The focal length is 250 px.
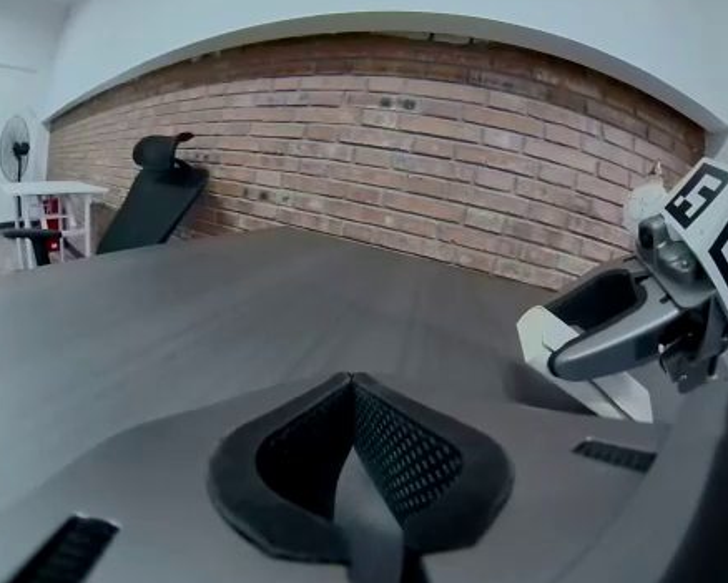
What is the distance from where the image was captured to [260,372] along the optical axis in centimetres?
19.6

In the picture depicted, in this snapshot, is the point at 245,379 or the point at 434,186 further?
the point at 434,186

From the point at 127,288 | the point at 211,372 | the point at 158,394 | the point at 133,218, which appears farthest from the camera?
the point at 133,218

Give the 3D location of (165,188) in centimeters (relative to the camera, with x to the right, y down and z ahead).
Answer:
(-76.3, -37.3, 74.5)

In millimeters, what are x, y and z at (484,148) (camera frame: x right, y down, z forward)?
(345, -390, 596)

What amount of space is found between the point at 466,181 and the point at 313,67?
63.5cm

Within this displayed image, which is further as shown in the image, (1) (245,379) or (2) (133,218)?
(2) (133,218)

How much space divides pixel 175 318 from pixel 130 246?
0.820m

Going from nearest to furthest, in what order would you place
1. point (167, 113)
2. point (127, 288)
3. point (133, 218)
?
point (127, 288) < point (133, 218) < point (167, 113)

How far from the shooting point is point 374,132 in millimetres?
657

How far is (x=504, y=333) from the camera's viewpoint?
351 millimetres

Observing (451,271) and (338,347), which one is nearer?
(338,347)

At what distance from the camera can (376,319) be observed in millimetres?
327

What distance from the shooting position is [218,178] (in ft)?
2.785

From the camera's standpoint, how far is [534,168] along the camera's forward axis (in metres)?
0.576

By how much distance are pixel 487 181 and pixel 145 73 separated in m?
1.758

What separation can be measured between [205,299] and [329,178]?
600 millimetres

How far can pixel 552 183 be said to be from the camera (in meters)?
0.574

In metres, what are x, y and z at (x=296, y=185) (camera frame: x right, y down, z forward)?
(-0.227, -0.355, 0.773)

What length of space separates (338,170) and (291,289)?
0.527 metres

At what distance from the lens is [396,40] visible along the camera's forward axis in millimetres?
539

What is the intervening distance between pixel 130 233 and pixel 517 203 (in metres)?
1.323

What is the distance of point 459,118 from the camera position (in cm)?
58.6
